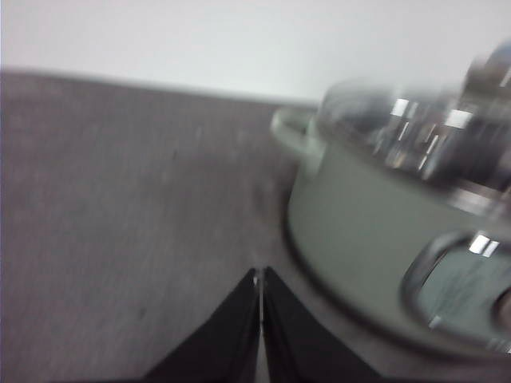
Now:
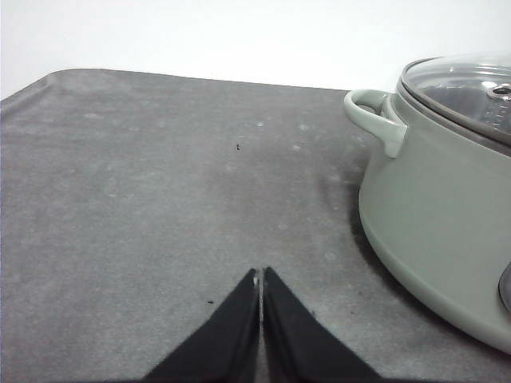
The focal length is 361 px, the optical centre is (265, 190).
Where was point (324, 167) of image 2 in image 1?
[259, 175]
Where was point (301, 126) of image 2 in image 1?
[238, 134]
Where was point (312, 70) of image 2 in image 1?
[249, 79]
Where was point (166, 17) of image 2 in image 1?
[100, 18]
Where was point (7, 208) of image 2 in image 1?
out of view
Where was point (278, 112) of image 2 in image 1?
[216, 119]
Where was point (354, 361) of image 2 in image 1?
on the gripper
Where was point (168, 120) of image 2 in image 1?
[102, 125]
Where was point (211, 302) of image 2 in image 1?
[145, 311]
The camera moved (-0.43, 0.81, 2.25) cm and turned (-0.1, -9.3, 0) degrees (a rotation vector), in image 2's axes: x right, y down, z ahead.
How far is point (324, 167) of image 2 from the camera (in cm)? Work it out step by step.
Match in image 1: (259, 175)
Lens distortion: small
Corrected for the turn = (259, 175) rotated by (0.1, 9.3, 0) degrees = (318, 174)
Shift in y = 174 − 167 = 7 px, too small to triangulate
Estimated depth ≈ 44.7 cm
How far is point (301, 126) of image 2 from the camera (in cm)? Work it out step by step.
Match in image 1: (238, 134)
Lens distortion: small
Corrected for the turn = (238, 134) rotated by (0.1, 9.3, 0) degrees = (297, 133)
Shift in y = 133 − 126 = 7 px, too small to triangulate
Estimated depth ≈ 55.3 cm
